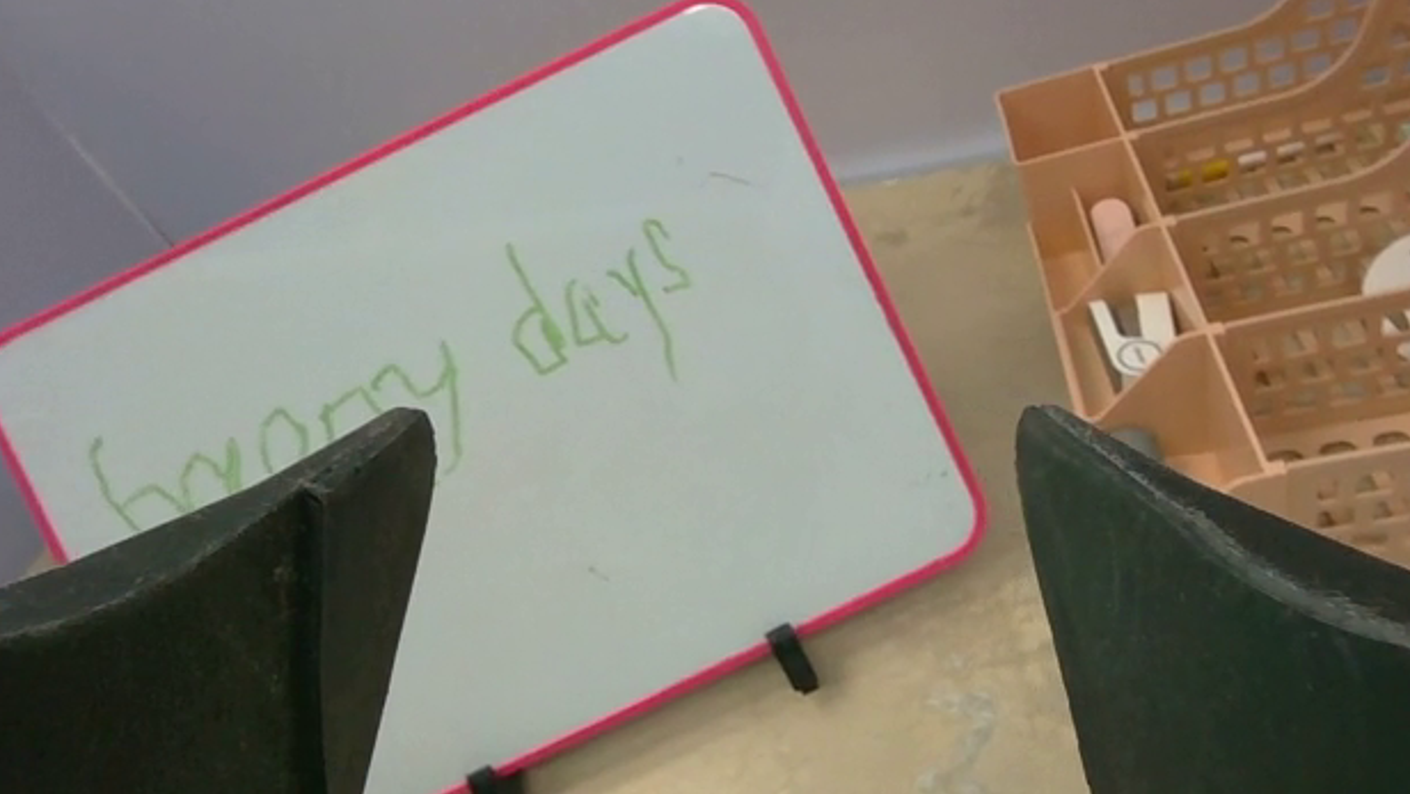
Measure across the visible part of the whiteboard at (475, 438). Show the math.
Actual size ≈ 29.6 cm
Opposite edges: (346, 167), (610, 721)
Size in the image = sqrt((610 - 346)^2 + (721 - 167)^2) = 614 px
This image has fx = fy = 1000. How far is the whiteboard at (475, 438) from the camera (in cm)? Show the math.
Depth = focal length * actual size / size in the image = 1000 * 29.6 / 614 = 48.2 cm
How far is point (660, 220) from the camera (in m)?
0.475
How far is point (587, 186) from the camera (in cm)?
47.5
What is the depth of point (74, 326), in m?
0.476
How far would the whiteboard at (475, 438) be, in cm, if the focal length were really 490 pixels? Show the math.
Depth = focal length * actual size / size in the image = 490 * 29.6 / 614 = 23.6 cm
